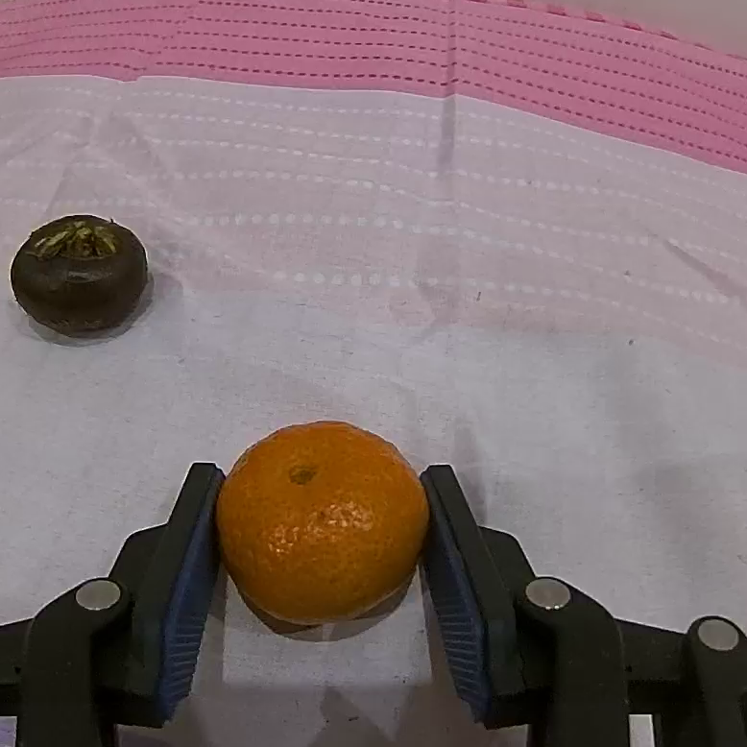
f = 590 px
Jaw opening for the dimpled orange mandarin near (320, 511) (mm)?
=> 37 millimeters.
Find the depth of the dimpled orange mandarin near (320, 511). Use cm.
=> 9.4 centimeters.
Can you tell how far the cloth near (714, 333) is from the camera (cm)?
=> 15.3 centimeters.
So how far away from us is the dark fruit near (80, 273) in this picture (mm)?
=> 144 millimeters.
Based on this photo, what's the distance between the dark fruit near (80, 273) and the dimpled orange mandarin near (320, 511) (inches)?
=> 3.6 inches.
